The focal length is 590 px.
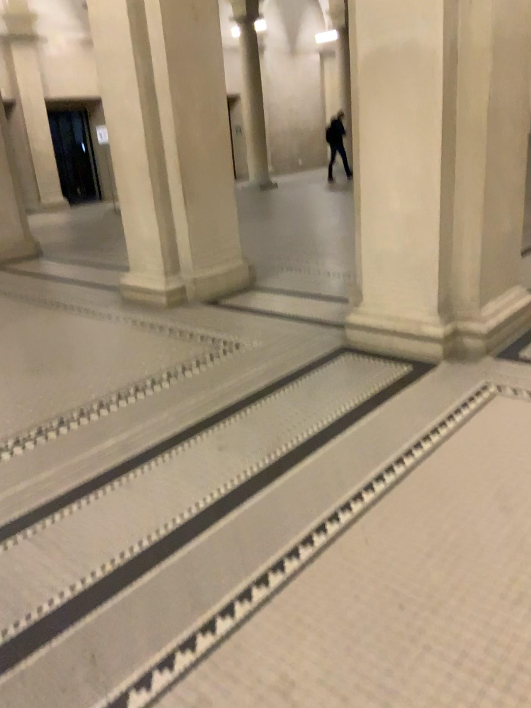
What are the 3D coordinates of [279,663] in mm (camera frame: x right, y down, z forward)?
(42, 893, 1660)

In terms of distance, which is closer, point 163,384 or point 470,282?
point 470,282

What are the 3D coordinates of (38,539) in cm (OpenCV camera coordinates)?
(-88, 76, 231)

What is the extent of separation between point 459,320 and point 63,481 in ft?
7.86

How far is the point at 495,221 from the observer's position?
3.52 meters

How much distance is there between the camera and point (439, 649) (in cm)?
167

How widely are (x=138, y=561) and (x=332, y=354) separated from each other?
7.35ft

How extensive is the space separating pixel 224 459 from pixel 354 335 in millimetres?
1636

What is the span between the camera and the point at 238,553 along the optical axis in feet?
7.02

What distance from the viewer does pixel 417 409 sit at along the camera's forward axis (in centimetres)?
313

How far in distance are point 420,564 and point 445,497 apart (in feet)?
1.39

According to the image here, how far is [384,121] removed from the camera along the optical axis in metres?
3.44

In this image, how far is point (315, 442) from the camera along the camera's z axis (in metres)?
2.89

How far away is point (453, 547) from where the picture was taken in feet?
6.80

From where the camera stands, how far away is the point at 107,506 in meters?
2.50

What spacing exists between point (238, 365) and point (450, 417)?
151cm

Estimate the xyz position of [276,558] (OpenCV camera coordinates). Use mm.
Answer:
(44, 755, 2098)

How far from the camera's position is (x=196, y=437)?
3051mm

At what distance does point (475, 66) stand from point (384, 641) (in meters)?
2.96

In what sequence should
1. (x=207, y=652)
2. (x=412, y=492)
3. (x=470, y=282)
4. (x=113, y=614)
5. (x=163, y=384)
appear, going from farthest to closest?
(x=163, y=384) → (x=470, y=282) → (x=412, y=492) → (x=113, y=614) → (x=207, y=652)

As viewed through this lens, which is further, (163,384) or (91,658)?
(163,384)

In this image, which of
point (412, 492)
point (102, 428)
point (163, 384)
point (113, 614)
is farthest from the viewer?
point (163, 384)

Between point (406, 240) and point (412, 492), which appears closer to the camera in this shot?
point (412, 492)
